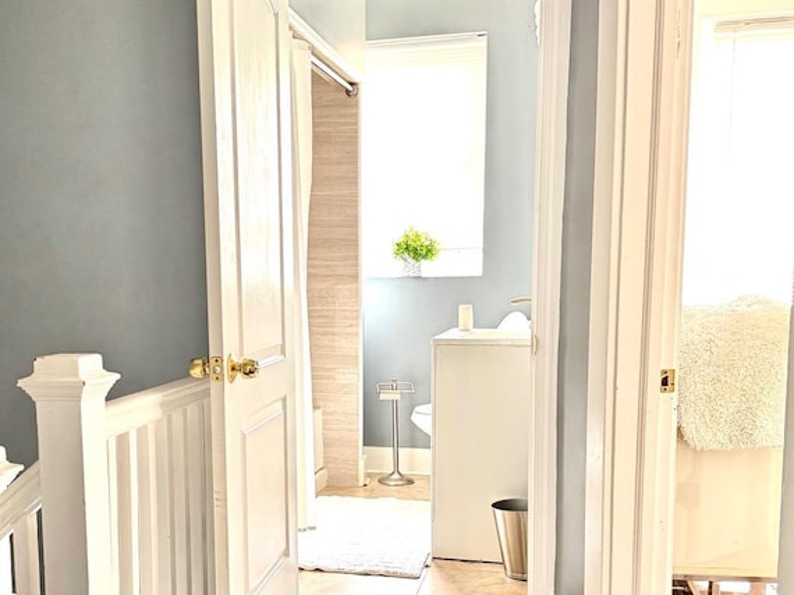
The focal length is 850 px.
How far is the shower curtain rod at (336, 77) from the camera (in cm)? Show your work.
Opposite edges: (310, 62), (358, 93)
Real size: about 28.6 cm
Size in pixels = sqrt((358 - 310)^2 + (93 - 62)^2) = 57 px
Depth = focal length * real size / size in pixels = 850 * 28.6 / 57 = 426.5 cm
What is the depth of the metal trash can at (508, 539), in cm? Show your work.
Opposite edges: (511, 498), (510, 579)
Real size: about 31.7 cm
Size in pixels = sqrt((511 - 510)^2 + (579 - 498)^2) = 81 px
Depth = focal length * real size / size in pixels = 850 * 31.7 / 81 = 332.7 cm
